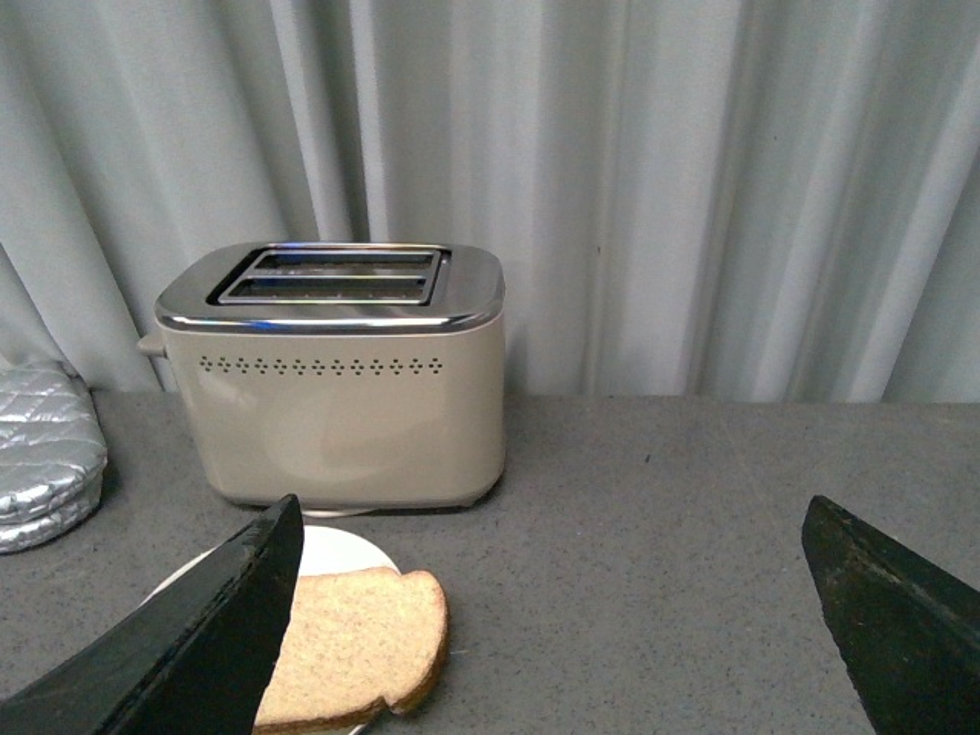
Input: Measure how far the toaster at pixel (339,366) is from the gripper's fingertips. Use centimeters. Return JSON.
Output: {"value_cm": 34.1}
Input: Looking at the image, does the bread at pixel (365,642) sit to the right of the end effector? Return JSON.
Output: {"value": false}
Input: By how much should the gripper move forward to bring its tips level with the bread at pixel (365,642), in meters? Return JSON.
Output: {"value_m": 0.163}
